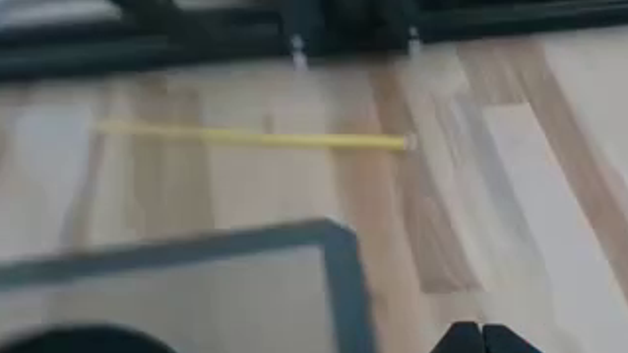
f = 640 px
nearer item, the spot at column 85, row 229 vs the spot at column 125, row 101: the spot at column 85, row 229
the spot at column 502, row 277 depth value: 0.406 m
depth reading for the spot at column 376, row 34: 0.607 m
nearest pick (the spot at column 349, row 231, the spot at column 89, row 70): the spot at column 349, row 231
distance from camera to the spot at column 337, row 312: 0.401 m
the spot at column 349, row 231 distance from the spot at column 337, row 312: 0.069 m
